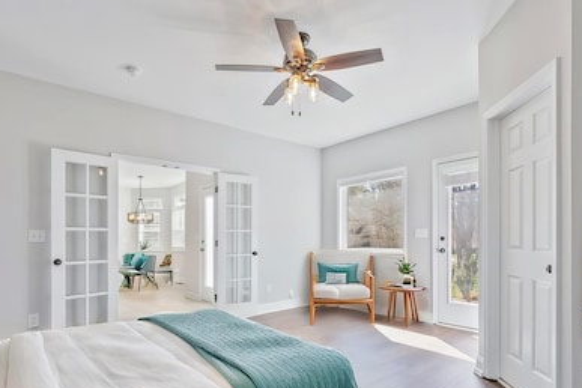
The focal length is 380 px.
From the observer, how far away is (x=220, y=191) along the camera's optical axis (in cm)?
512

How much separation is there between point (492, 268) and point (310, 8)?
2321 millimetres

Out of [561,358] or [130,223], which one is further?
[130,223]

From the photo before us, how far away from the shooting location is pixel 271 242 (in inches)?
223

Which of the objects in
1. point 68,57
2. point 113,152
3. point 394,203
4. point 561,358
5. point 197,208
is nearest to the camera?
point 561,358

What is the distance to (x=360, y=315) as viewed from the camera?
526cm

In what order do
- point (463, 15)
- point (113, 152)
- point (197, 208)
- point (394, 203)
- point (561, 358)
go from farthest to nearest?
point (197, 208)
point (394, 203)
point (113, 152)
point (463, 15)
point (561, 358)

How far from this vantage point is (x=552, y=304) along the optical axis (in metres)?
2.17

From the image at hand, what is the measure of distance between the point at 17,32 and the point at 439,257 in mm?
4789

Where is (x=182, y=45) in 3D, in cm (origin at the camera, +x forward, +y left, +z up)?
(316, 87, 115)

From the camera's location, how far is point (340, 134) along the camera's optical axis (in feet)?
19.0

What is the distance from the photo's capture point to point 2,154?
11.5 ft

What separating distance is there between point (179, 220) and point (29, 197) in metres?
5.19

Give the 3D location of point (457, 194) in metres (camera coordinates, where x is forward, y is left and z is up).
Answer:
(4.77, -2.08, -0.05)

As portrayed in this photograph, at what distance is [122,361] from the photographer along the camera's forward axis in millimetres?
1715

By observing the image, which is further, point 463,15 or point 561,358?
point 463,15

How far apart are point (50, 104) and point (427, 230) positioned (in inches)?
178

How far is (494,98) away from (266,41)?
180cm

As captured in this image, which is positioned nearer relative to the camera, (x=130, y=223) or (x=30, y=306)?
(x=30, y=306)

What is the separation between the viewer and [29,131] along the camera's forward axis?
3.70 m

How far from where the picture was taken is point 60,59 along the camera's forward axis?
3.39 m

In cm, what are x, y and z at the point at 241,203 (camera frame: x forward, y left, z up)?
(538, 71, -18)

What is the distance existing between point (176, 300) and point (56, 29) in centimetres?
465
